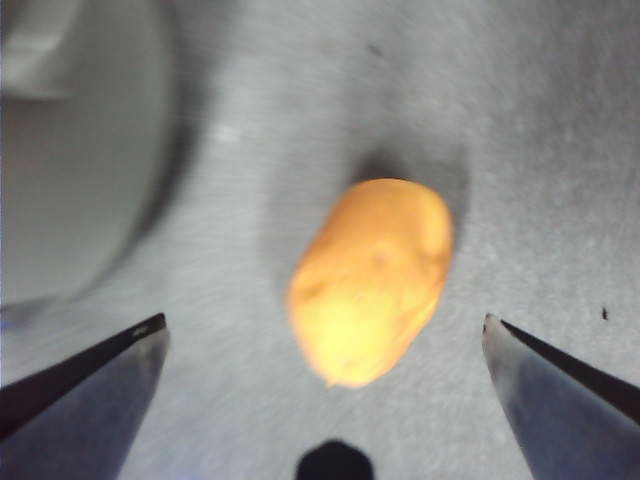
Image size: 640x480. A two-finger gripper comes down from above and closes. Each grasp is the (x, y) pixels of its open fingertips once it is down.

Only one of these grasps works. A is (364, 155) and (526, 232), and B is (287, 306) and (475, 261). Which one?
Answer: B

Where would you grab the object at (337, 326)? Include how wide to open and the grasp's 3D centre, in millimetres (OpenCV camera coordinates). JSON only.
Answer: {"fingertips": [[297, 229], [455, 320]], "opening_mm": 81, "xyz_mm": [20, 15, 202]}

